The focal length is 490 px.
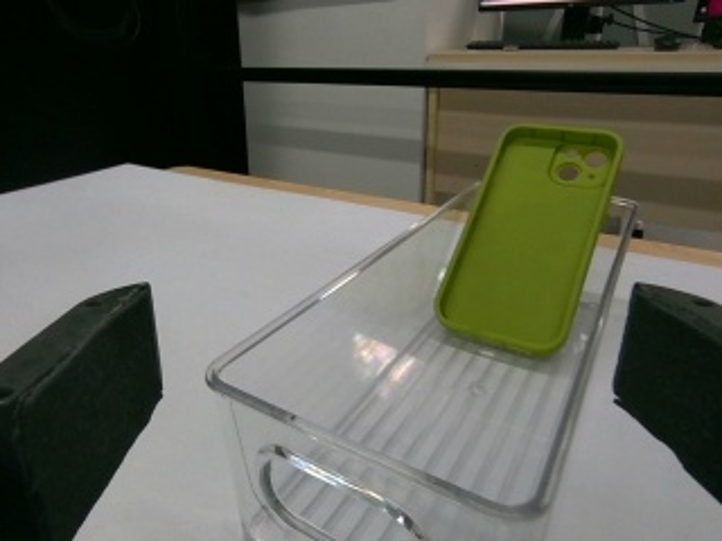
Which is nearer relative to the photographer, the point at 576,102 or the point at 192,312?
the point at 192,312

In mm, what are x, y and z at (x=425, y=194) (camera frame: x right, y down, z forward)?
(211, -250, 1632)

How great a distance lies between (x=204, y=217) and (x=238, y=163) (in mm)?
1237

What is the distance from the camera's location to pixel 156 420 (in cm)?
22.8

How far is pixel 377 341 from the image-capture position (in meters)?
0.247

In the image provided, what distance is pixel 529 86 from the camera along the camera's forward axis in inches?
41.69

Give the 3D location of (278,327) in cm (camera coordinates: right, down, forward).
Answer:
(-2.9, 2.0, 17.2)

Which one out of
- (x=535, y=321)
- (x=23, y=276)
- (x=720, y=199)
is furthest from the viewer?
(x=720, y=199)

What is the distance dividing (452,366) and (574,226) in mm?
114

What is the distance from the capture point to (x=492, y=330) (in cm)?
28.1

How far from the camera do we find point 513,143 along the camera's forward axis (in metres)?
0.336

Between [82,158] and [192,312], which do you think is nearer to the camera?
[192,312]

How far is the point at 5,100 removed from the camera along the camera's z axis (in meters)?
1.167

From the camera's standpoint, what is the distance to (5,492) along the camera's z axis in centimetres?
5.7

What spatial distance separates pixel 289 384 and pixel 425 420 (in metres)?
0.075

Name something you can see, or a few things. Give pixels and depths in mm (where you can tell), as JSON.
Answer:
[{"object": "green phone case", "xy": [529, 237], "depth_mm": 301}, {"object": "long clear plastic bin", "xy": [317, 348]}]

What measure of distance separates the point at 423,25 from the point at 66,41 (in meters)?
0.981

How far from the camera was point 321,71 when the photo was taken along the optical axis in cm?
130.9
